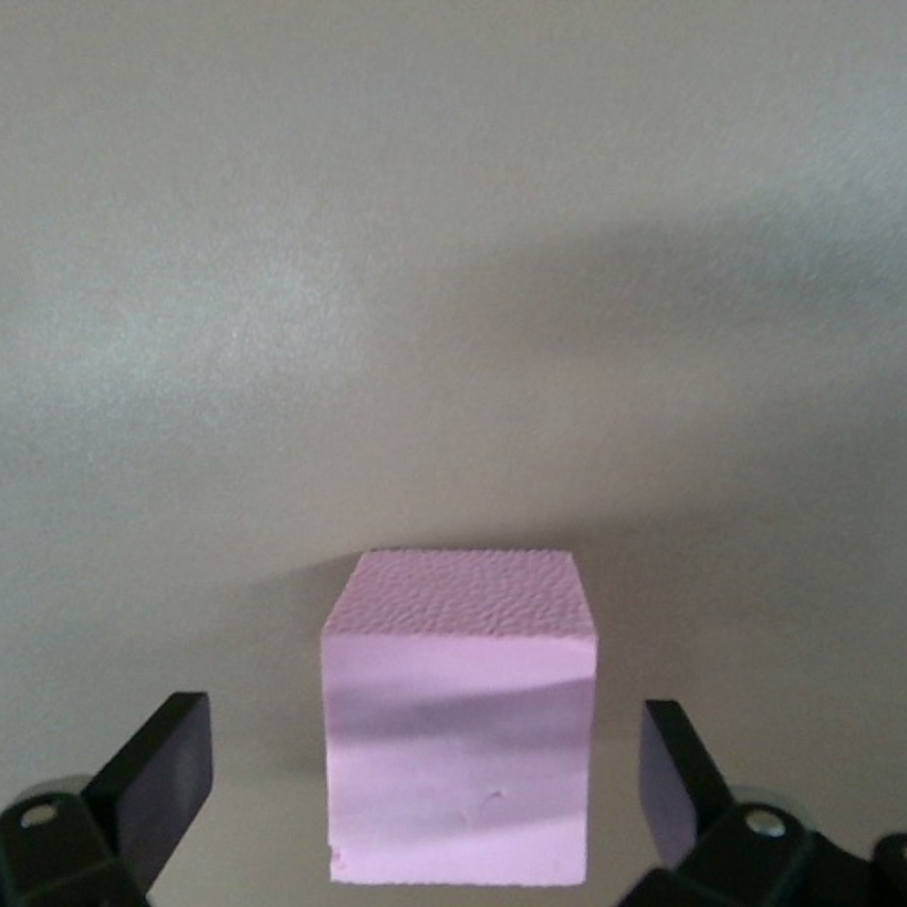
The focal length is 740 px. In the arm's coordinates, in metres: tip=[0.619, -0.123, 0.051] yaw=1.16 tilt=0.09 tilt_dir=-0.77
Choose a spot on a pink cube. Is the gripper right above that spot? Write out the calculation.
Pink cube: pixel (460, 726)
Spot straight below the gripper: (426, 738)
Gap right in the picture ≈ 0.008 m
Gap up in the picture ≈ 0.005 m
Picture right, in the arm's axes = (cos(yaw), sin(yaw)) = (cos(1.16), sin(1.16)) = (0.399, 0.917)
Picture up, in the arm's axes = (-sin(yaw), cos(yaw)) = (-0.917, 0.399)
Move = gap right * picture right + gap up * picture up = 0.008 * (0.399, 0.917) + 0.005 * (-0.917, 0.399) = (-0.001, 0.009) m
Target = tip + move = (0.619, -0.123) + (-0.001, 0.009) = (0.618, -0.114) m
Length of the move = sqrt((-0.001)^2 + 0.009^2) = 0.009 m
Lined up (within 0.02 m)? 0.009 < 0.02, so yes
